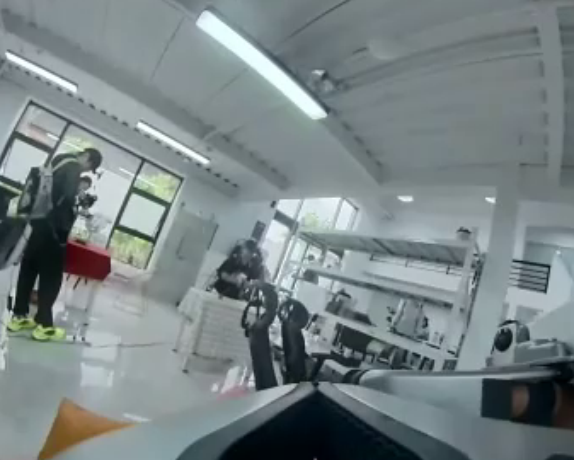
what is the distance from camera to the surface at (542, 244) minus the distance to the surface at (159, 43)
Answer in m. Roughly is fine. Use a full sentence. In this image, the surface at (542, 244) is behind the surface at (159, 43) by roughly 3.1 m.
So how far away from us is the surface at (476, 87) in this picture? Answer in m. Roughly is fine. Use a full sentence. The estimated depth of the surface at (476, 87) from the camera is 1.5 m.
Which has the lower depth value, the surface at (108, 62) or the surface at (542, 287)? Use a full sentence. From the camera's viewpoint, the closer of the surface at (108, 62) and the surface at (542, 287) is the surface at (108, 62).
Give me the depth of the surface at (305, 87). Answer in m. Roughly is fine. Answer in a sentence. The distance from the camera to the surface at (305, 87) comes out to 1.9 m.
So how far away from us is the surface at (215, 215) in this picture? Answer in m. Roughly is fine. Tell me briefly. The camera depth at the surface at (215, 215) is 5.5 m.
